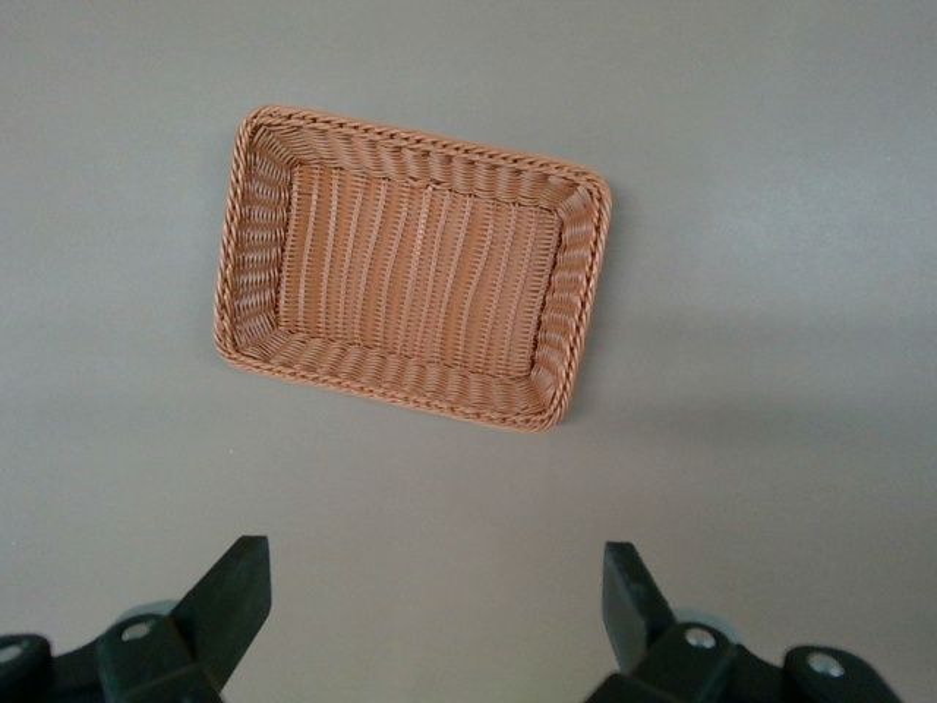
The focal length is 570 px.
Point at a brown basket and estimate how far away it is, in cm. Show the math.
Pixel: (404, 267)
Opposite edges: (225, 231), (590, 305)
Apparent span = √((590 − 225)² + (305 − 231)²) = 372 px
Actual span ≈ 34.1 cm
Distance = focal length × actual span / apparent span = 570 × 34.1 / 372 = 52.2 cm
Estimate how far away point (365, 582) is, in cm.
62.5
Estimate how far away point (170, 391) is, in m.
0.61
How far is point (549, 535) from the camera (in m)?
0.60
